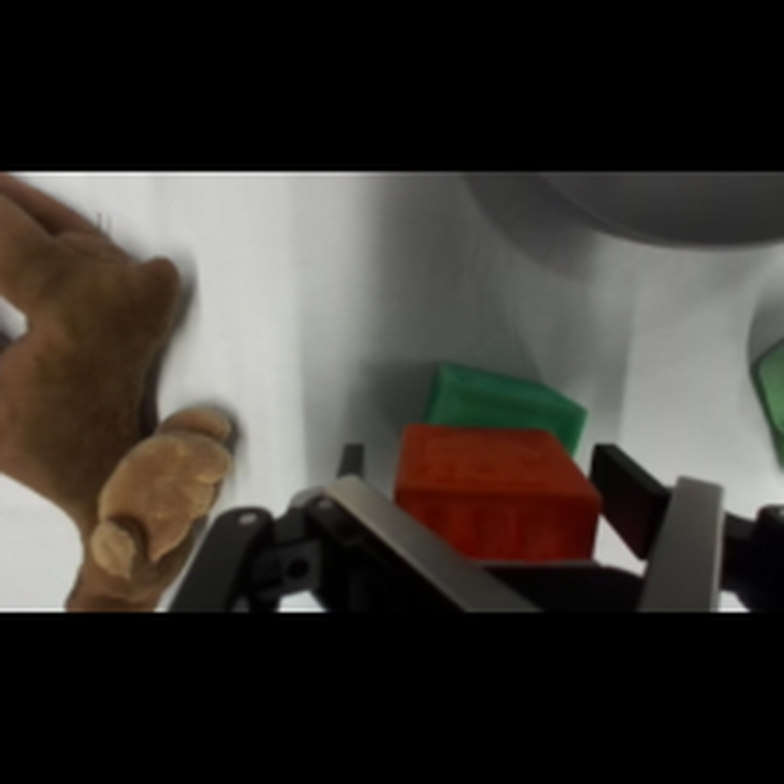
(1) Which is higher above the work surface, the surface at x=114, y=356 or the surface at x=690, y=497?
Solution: the surface at x=690, y=497
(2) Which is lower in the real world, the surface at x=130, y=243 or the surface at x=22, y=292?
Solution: the surface at x=130, y=243
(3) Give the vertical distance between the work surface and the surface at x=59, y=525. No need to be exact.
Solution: ~0 millimeters
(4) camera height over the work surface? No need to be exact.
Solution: ~209 millimeters
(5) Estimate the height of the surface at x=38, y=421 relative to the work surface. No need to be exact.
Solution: ~51 millimeters
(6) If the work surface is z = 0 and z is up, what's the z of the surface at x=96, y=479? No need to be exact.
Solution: ~41 millimeters
